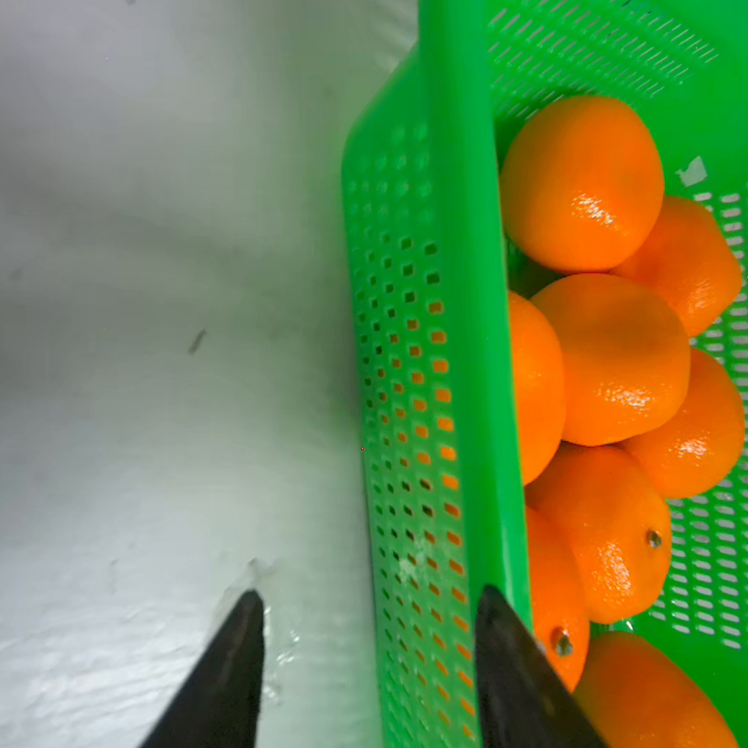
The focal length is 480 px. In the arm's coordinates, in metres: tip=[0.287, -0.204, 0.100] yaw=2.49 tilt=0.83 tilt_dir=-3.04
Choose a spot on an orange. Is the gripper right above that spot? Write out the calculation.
Orange: pixel (583, 167)
Spot straight below the gripper: (213, 513)
Error right in the picture ≈ 0.130 m
Error up in the picture ≈ 0.120 m
Picture right, in the arm's axes = (cos(yaw), sin(yaw)) = (cos(2.49), sin(2.49)) = (-0.795, 0.606)
Picture up, in the arm's axes = (-sin(yaw), cos(yaw)) = (-0.606, -0.795)
Move = error right × picture right + error up × picture up = 0.130 × (-0.795, 0.606) + 0.120 × (-0.606, -0.795) = (-0.176, -0.017) m
Goal = tip + move = (0.287, -0.204) + (-0.176, -0.017) = (0.111, -0.221) m
Distance to move = √((-0.176)² + (-0.017)²) = 0.177 m
Lined up (within 0.02 m)? 0.177 ≥ 0.02, so no
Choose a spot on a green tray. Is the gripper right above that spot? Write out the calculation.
Green tray: pixel (564, 6)
Spot straight below the gripper: (213, 513)
Error right in the picture ≈ 0.097 m
Error up in the picture ≈ 0.165 m
Picture right, in the arm's axes = (cos(yaw), sin(yaw)) = (cos(2.49), sin(2.49)) = (-0.795, 0.606)
Picture up, in the arm's axes = (-sin(yaw), cos(yaw)) = (-0.606, -0.795)
Move = error right × picture right + error up × picture up = 0.097 × (-0.795, 0.606) + 0.165 × (-0.606, -0.795) = (-0.177, -0.072) m
Goal = tip + move = (0.287, -0.204) + (-0.177, -0.072) = (0.110, -0.276) m
Distance to move = √((-0.177)² + (-0.072)²) = 0.191 m
Lined up (within 0.02 m)? 0.191 ≥ 0.02, so no
